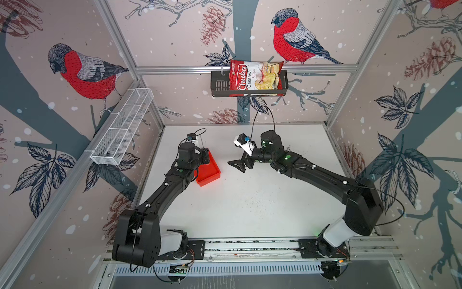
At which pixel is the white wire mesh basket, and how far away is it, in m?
(126, 122), 0.815 m
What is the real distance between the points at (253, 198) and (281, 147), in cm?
38.8
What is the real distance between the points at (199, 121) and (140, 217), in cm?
88.4
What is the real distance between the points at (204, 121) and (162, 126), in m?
0.30
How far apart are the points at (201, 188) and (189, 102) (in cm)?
56.1
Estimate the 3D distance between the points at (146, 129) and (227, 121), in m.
0.53
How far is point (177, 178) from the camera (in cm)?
59.0
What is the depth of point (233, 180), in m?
0.96
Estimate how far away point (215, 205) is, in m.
0.88
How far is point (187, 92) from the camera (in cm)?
109.1
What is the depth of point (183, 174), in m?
0.64
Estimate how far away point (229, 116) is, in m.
1.23
